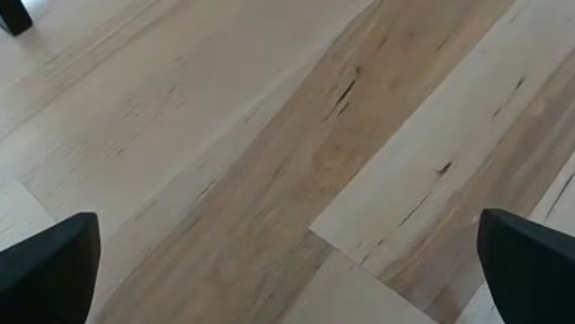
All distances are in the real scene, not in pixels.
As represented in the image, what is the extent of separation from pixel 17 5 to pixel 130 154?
0.312 feet

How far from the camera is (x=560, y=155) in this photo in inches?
6.05

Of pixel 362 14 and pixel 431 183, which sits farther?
pixel 362 14

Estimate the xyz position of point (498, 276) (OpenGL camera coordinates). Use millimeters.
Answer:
(42, -23, -103)

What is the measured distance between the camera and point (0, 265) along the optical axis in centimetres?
7.6

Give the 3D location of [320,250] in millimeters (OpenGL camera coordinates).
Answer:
(9, -25, -141)

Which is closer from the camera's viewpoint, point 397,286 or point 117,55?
point 397,286

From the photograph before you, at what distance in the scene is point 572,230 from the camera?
0.458ft

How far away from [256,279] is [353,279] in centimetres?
2.6

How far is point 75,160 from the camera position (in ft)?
0.544

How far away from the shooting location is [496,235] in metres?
0.104

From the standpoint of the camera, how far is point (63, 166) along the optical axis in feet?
0.541

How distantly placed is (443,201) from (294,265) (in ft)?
0.155

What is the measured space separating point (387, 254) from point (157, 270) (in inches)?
2.56

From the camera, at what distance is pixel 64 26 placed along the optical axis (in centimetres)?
21.0

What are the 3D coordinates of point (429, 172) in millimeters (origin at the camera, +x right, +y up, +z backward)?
(43, -3, -154)

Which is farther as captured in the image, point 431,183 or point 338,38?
point 338,38

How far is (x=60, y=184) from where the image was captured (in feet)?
0.527

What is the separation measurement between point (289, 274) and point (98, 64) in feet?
0.392

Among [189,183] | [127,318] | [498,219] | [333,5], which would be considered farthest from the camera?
[333,5]

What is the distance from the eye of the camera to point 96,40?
7.98 inches

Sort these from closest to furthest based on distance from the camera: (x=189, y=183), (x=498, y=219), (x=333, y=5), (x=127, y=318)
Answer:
(x=498, y=219) → (x=127, y=318) → (x=189, y=183) → (x=333, y=5)
